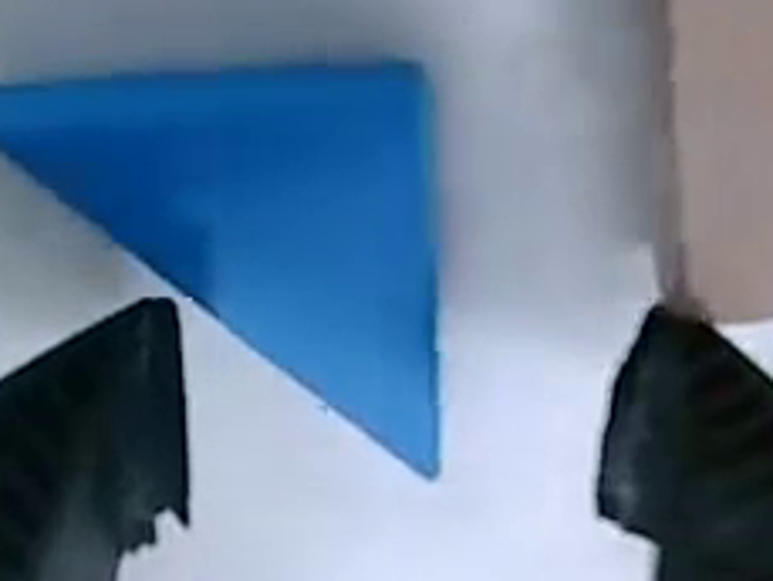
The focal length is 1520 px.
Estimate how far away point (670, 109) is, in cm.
11.1
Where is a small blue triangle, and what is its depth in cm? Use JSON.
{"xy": [275, 187], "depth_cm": 11.6}
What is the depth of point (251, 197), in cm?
11.6
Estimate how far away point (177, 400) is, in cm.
12.1
